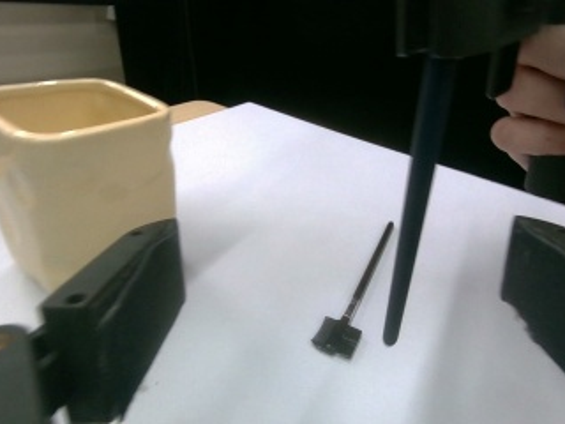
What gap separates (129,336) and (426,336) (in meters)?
0.219

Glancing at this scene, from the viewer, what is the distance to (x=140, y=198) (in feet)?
0.739

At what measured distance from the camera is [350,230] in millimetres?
340

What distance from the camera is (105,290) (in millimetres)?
68

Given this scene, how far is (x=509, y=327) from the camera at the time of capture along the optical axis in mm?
258

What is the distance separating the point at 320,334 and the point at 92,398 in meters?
0.183

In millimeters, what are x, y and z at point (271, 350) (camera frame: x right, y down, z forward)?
(-6, 81, 225)

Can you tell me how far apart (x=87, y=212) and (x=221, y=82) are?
120.3cm

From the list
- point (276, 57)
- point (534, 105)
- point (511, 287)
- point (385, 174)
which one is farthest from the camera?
point (276, 57)

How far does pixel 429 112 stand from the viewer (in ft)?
0.308

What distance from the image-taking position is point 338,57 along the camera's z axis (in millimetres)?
949

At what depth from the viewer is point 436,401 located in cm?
20.6

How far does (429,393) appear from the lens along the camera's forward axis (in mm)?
210

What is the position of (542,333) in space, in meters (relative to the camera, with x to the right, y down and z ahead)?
(0.056, 0.026, 0.078)

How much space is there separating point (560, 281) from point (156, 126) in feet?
0.650

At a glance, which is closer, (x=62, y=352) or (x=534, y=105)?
(x=62, y=352)

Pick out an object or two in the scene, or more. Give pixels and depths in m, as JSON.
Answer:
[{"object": "square cream cup", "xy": [73, 168], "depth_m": 0.187}]

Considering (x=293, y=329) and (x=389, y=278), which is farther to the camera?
(x=389, y=278)
